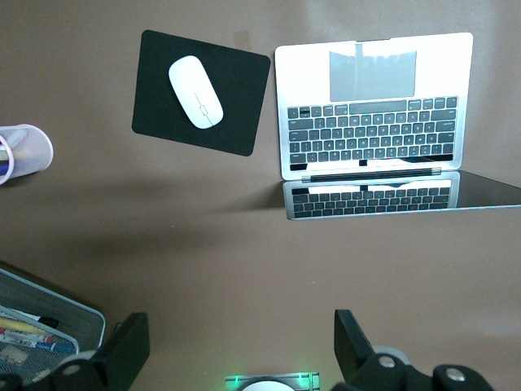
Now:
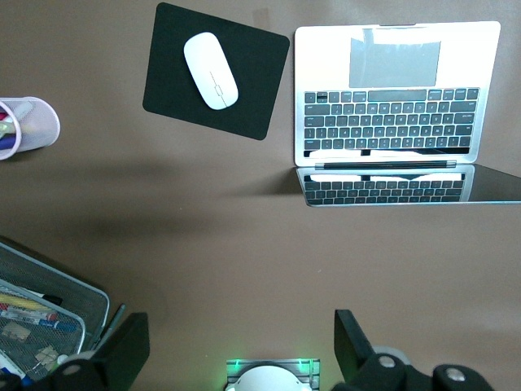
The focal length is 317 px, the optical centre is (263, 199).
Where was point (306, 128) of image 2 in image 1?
[291, 142]
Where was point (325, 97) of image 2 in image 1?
[307, 112]
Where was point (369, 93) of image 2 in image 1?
[351, 106]
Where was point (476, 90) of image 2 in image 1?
[455, 98]
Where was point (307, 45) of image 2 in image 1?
[287, 63]
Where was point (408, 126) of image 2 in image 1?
[390, 136]
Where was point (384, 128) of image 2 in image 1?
[367, 139]
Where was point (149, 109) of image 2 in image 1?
[138, 131]
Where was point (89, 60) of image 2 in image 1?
[80, 87]
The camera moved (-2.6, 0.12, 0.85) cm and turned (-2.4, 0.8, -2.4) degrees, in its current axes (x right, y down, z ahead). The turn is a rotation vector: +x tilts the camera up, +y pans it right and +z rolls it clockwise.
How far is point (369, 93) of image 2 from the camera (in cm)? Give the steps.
In image 1: (351, 106)
Lens distortion: small
Corrected for the turn = (351, 106) rotated by (2.4, -0.8, 2.4) degrees = (351, 96)
Disparity in x = 351 − 369 = -18 px
Pixels from centre = 351 − 263 = 88 px
Depth = (focal length × move right − pixels from centre × move ahead) ÷ disparity = (317 × (-2.6) − 88 × 0.85) ÷ (-18) = (-824.2 − 74.8) ÷ (-18) = -899 ÷ (-18) = 49.9 cm
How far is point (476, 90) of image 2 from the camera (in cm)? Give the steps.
In image 1: (455, 98)
Lens distortion: small
Corrected for the turn = (455, 98) rotated by (2.4, -0.8, 2.4) degrees = (456, 92)
Disparity in x = 456 − 476 = -20 px
Pixels from centre = 456 − 263 = 193 px
Depth = (focal length × move right − pixels from centre × move ahead) ÷ disparity = (317 × (-2.6) − 193 × 0.85) ÷ (-20) = (-824.2 − 164.05) ÷ (-20) = -988.25 ÷ (-20) = 49.4 cm
